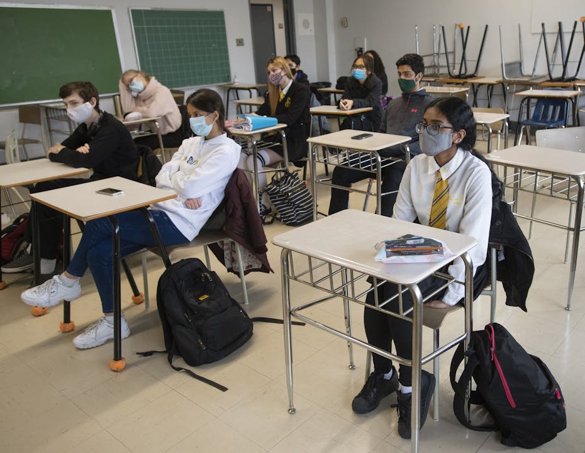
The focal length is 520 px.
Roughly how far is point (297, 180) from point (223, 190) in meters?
1.46

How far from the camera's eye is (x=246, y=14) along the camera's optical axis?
8.30m

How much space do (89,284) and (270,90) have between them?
7.18 feet

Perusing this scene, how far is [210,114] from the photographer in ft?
8.34

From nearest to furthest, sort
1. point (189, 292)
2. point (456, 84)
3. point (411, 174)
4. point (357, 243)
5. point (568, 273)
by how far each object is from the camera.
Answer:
point (357, 243)
point (411, 174)
point (189, 292)
point (568, 273)
point (456, 84)

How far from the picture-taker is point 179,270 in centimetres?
229

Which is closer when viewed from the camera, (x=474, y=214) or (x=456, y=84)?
(x=474, y=214)

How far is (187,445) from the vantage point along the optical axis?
1.76m

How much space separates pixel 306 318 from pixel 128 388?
90 cm

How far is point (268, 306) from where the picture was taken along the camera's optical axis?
269 centimetres

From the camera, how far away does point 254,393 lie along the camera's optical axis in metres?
2.00

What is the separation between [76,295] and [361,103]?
296 cm

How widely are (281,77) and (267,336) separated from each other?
2.50 metres

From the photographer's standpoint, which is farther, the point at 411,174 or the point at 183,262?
the point at 183,262

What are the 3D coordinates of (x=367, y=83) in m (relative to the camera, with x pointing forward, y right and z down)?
(4.71, 0.69, -1.31)

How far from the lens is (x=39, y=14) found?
20.4 feet

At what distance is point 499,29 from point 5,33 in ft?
20.5

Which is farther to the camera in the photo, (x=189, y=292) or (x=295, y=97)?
(x=295, y=97)

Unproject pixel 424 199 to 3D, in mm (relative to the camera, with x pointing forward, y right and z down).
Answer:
(1850, 475, -96)

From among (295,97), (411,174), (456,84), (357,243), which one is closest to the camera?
(357,243)

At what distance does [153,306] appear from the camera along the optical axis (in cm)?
276

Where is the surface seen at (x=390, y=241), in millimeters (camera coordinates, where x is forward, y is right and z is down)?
(1442, 275, 41)

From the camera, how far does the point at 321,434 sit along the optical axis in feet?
5.78
